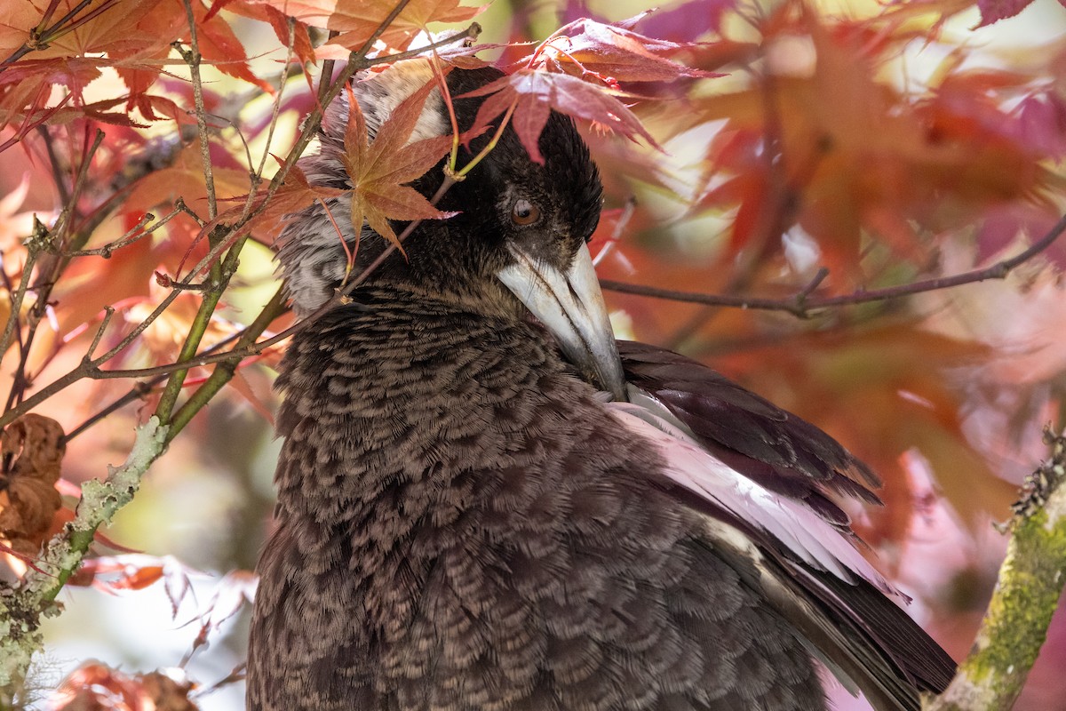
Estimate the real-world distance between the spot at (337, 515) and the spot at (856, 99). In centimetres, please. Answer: 28.0 cm.
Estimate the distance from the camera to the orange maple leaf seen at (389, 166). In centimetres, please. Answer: 50.1 cm.
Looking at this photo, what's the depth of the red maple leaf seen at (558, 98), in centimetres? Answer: 46.2 cm.
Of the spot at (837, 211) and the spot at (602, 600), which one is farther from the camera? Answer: The spot at (837, 211).
